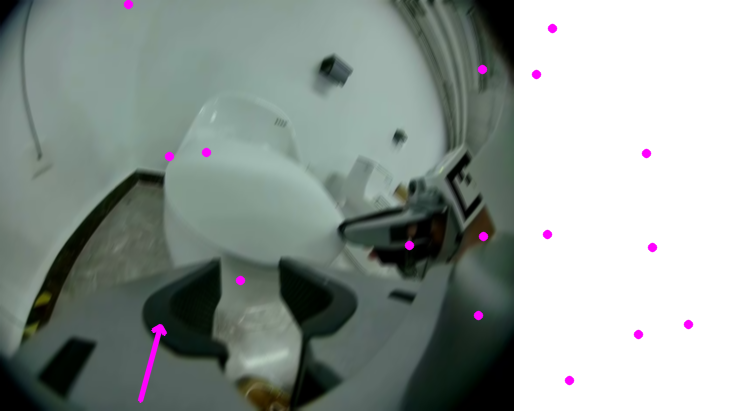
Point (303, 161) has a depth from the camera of 90.4 cm.
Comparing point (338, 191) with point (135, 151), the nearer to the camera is point (135, 151).
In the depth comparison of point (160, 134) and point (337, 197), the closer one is point (160, 134).
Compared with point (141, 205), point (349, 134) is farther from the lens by 24.7 cm.
